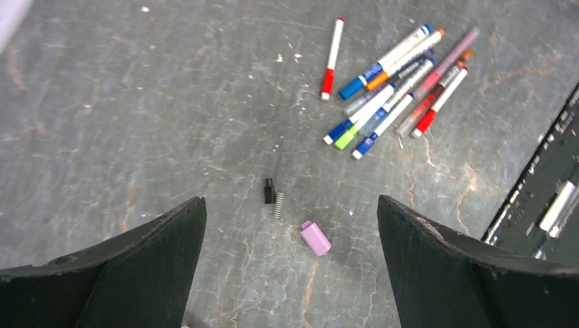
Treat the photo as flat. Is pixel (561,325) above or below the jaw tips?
Below
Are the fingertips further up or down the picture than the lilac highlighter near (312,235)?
Up
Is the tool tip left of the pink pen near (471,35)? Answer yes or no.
Yes
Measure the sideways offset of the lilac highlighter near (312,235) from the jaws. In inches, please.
1.0in to the right
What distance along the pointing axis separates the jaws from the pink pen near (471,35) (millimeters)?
291mm
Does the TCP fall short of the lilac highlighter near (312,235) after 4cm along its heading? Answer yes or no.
Yes
